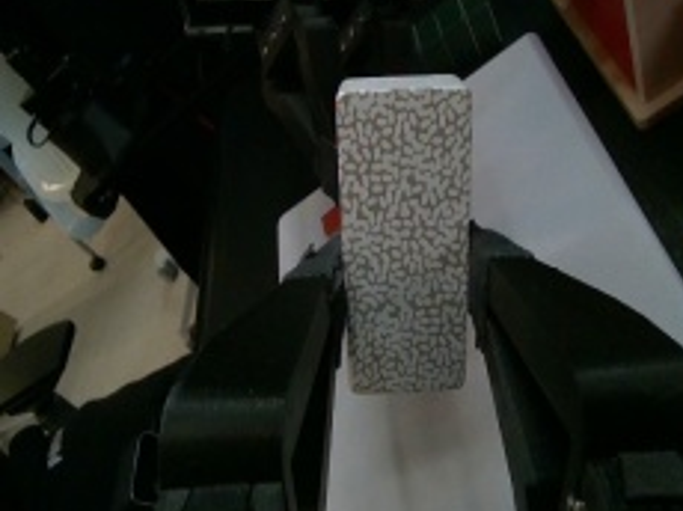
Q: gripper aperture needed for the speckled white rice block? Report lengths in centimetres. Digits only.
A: 3.4
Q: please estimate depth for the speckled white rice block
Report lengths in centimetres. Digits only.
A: 12.1
